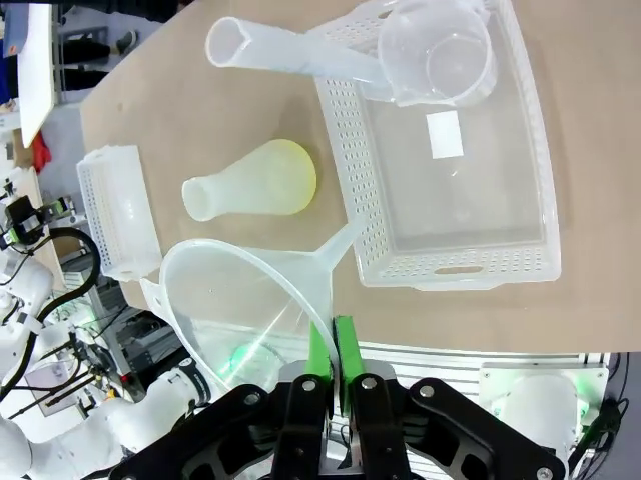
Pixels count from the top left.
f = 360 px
What is the depth value of the spot at pixel (29,376)?
Options: 520 centimeters | 906 centimeters | 299 centimeters | 171 centimeters
Answer: 171 centimeters
Find the difference in distance from the camera, the spot at pixel (127,370) versus the spot at pixel (398,399).
Options: 158 centimeters | 575 centimeters | 83 centimeters | 301 centimeters
Answer: 158 centimeters
How far does the spot at pixel (174,374) lie from the point of view of this shot?
Options: 44 centimeters | 83 centimeters
Answer: 83 centimeters
